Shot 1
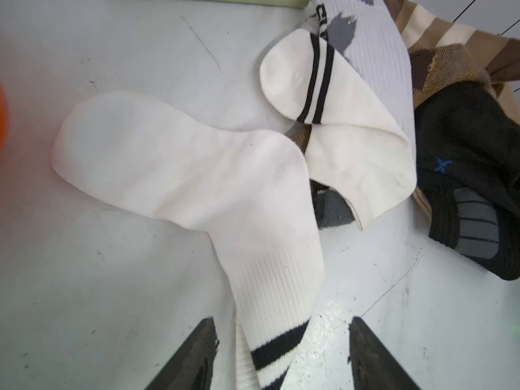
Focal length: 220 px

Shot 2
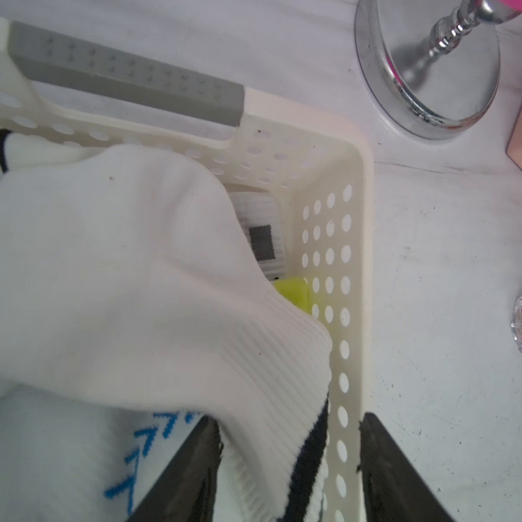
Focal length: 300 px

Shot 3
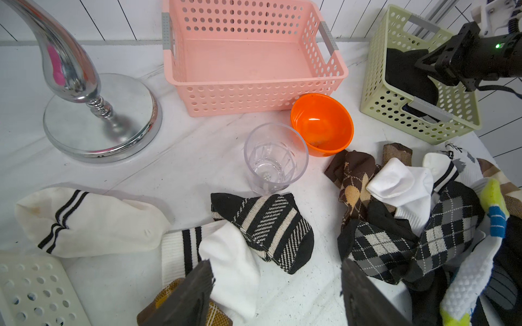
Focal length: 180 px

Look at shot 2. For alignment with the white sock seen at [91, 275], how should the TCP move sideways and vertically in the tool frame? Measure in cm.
You'd go 6.1 centimetres to the left and 3.9 centimetres up.
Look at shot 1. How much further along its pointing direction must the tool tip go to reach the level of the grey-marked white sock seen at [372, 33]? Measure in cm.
About 17.4 centimetres.
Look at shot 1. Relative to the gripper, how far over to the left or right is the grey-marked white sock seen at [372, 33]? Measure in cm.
My estimate is 8.6 centimetres to the right.
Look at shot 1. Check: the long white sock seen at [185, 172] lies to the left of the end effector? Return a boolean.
True
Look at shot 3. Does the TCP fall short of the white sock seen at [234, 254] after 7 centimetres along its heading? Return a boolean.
True
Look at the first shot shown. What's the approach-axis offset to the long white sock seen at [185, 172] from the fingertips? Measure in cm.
About 8.9 centimetres.
